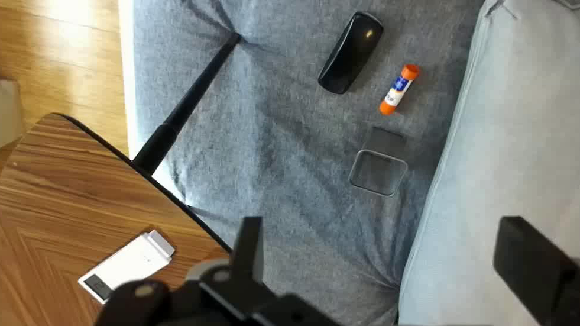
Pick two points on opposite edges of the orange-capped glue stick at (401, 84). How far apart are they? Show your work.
True span ≈ 10.5 cm
Endpoints: (384, 113), (414, 64)
Apparent span = sqrt((414 - 384)^2 + (113 - 64)^2) = 57 px
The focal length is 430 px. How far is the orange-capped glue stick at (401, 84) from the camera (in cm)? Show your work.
Depth = focal length * true span / apparent span = 430 * 10.5 / 57 = 79.2 cm
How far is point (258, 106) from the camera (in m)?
0.906
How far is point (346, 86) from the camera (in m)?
0.838
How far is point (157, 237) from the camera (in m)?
0.488
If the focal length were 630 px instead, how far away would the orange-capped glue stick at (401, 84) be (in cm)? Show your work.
Depth = focal length * true span / apparent span = 630 * 10.5 / 57 = 116.1 cm
